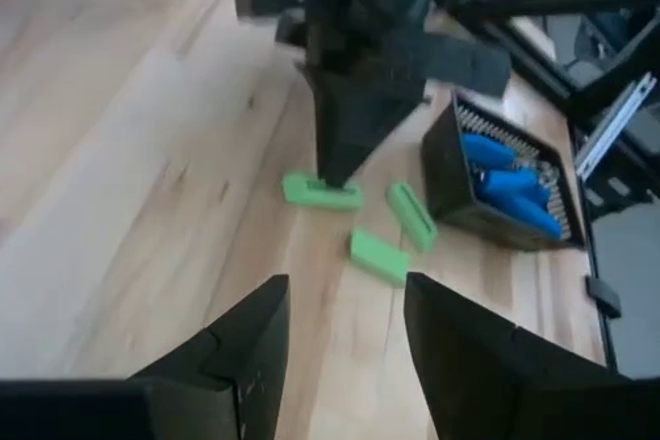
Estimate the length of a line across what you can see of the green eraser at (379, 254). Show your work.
Actual span ≈ 2.4 cm
Opposite edges: (371, 272), (386, 243)
Span in pixels = √((386 − 371)² + (272 − 243)²) = 33 px
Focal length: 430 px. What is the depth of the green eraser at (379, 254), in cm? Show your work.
Depth = focal length × actual span / span in pixels = 430 × 2.4 / 33 = 31.3 cm
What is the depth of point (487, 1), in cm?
52.4
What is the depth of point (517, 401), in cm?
5.9
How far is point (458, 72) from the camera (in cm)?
18.0
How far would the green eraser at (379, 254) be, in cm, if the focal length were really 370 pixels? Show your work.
Depth = focal length × actual span / span in pixels = 370 × 2.4 / 33 = 26.9 cm
